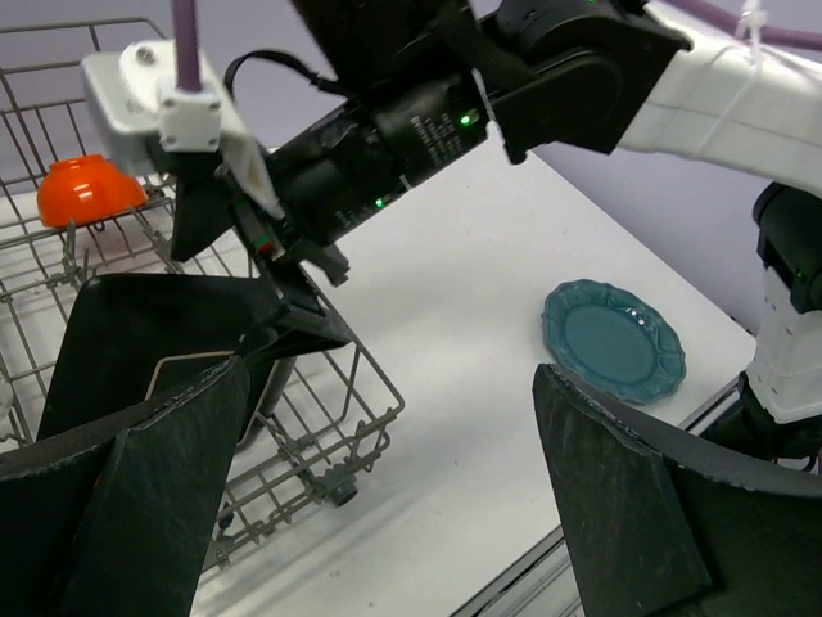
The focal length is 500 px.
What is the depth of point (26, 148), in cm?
60.7
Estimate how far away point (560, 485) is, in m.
0.123
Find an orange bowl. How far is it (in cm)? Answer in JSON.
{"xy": [84, 189], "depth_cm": 52.6}
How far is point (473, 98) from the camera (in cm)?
24.1
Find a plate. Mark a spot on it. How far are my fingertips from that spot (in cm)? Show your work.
Where the fingertips would meet: at (389, 371), depth ≈ 14.9 cm
Plate: at (604, 333), depth ≈ 69.9 cm
Forward = object depth - fingertip depth = 69.9 - 14.9 = 55.0 cm
Right of the fingertips ≈ 27.8 cm
Down from the fingertips ≈ 1.2 cm
Total distance = sqrt(forward^2 + right^2 + down^2) = sqrt(55.0^2 + 27.8^2 + 1.2^2) = 61.6 cm
